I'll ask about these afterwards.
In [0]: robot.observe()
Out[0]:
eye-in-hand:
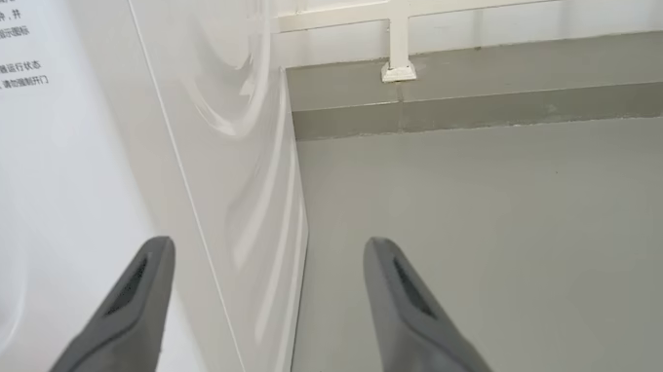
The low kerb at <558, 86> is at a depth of 43.3 inches.
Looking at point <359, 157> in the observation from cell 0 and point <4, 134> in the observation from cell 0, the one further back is point <359, 157> in the observation from cell 0.
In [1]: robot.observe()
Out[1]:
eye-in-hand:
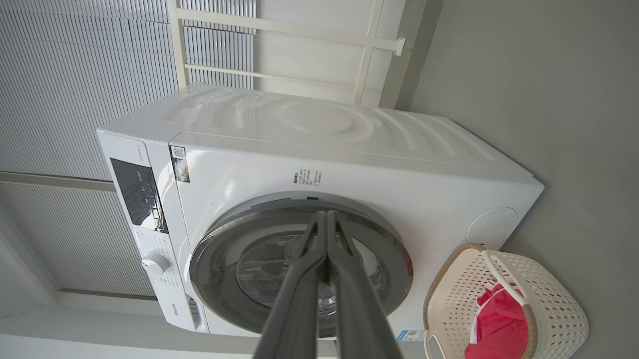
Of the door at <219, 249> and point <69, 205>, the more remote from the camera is point <69, 205>.
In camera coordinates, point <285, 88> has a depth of 52.6 inches.
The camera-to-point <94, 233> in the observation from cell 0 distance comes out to 9.5 inches.
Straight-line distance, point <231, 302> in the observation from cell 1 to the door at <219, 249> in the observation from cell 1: 8.2 inches.
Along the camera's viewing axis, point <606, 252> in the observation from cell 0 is 30.6 inches out.
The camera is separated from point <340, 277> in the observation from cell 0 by 30.1 inches.
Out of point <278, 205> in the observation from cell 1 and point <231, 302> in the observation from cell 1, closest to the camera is point <278, 205> in the observation from cell 1.
